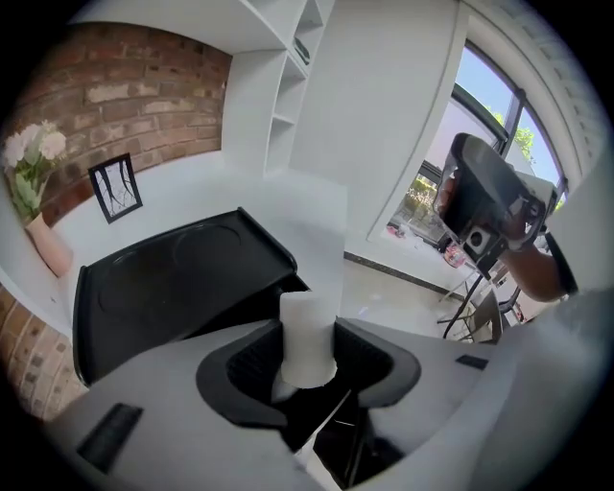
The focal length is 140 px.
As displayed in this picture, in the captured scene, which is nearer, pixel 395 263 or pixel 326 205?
pixel 326 205

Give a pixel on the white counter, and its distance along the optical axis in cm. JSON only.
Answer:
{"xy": [297, 197], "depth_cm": 49.5}

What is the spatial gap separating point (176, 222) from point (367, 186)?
111.9 centimetres

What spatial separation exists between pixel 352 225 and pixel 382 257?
404 millimetres

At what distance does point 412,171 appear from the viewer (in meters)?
0.845

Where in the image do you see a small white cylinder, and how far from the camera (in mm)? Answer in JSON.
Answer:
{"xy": [308, 336], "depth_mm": 94}

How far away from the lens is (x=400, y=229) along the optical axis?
1.209m

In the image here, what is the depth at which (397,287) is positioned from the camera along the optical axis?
121.4cm

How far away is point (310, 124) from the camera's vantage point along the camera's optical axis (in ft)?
2.728

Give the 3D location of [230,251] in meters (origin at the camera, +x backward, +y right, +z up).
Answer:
(-0.153, -0.088, -0.007)

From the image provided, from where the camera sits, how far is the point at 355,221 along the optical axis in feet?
3.831

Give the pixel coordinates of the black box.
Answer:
[173, 287]

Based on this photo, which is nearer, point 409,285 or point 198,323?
point 198,323

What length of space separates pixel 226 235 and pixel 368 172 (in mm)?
1075

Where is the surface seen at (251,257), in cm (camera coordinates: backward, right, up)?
(-15.5, -6.3, -1.3)

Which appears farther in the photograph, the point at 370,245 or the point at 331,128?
the point at 370,245

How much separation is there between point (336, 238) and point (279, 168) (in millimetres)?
602

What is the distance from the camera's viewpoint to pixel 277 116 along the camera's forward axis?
1.496 feet

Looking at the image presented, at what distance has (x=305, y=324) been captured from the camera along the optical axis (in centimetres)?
9.5

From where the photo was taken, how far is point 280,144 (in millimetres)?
690
